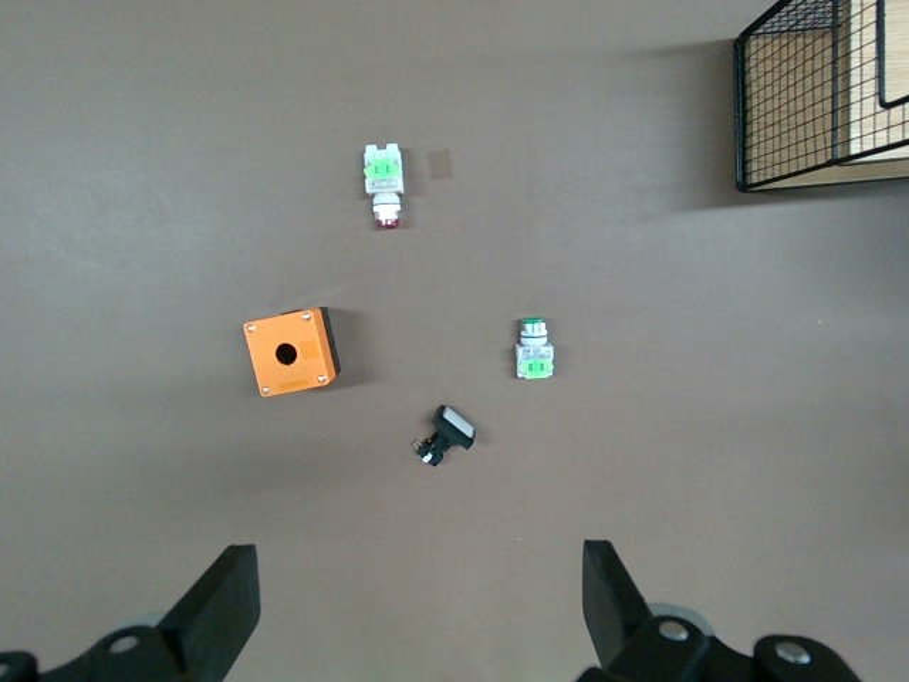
Edge to edge, how wide is the orange box, in m? Best guess: 0.081 metres.
Depth reading at the orange box, in m? Roughly 0.551 metres from the viewpoint.
